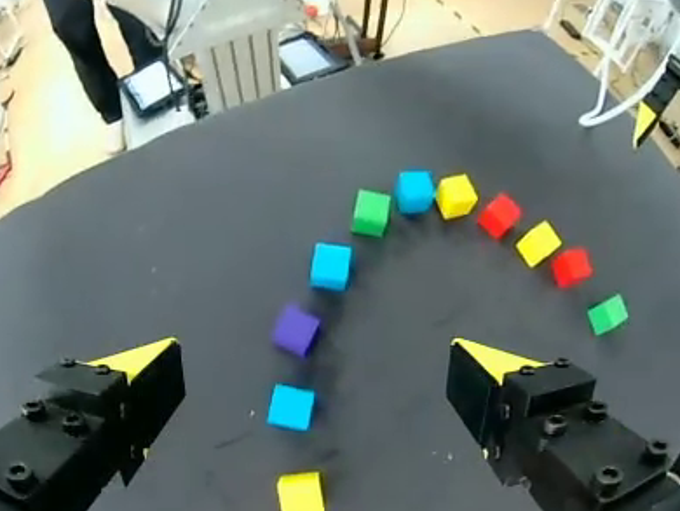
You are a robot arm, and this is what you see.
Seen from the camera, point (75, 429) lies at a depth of 51 millimetres.
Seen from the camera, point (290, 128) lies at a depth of 403 millimetres.
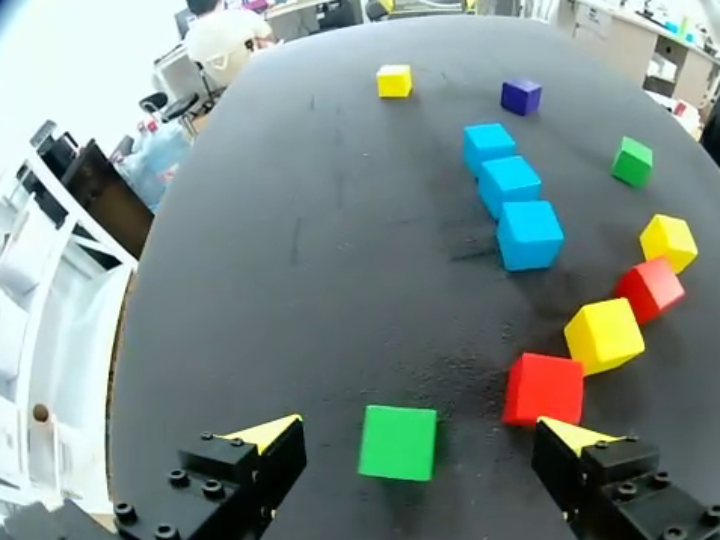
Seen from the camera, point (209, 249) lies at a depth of 245 millimetres.
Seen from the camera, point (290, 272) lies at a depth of 211 millimetres.
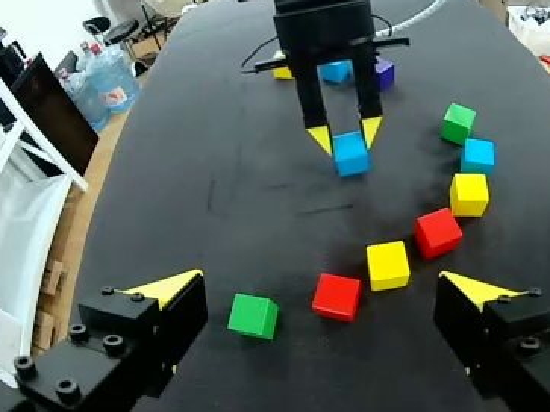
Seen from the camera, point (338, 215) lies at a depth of 302 millimetres.
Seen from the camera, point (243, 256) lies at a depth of 306 millimetres.
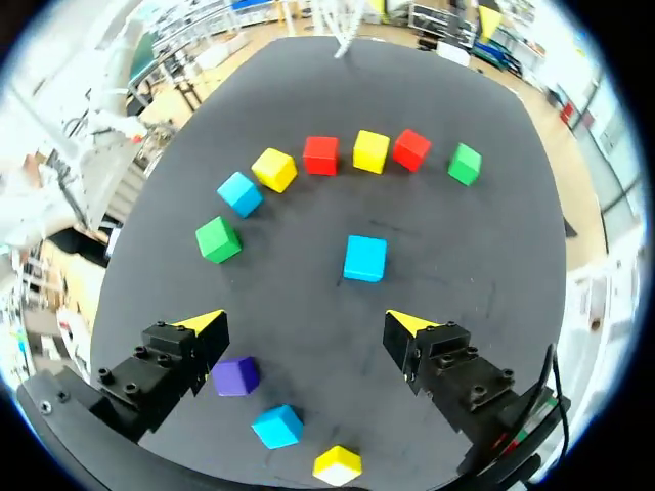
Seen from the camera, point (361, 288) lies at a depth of 184 millimetres.
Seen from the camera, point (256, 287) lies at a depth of 194 millimetres.
